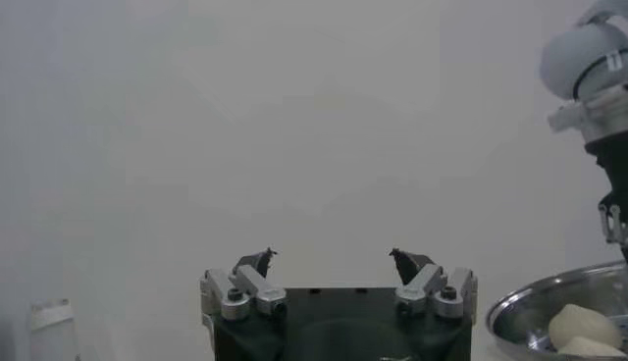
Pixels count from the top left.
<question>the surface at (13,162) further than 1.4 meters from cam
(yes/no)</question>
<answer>no</answer>
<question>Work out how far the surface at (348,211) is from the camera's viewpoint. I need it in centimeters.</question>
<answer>65.3</answer>
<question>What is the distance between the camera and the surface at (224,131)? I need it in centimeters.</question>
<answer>66.6</answer>
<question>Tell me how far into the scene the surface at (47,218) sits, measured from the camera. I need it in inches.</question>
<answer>26.6</answer>
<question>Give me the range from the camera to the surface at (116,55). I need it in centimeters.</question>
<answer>67.9</answer>
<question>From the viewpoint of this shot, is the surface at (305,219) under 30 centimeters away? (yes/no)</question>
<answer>no</answer>
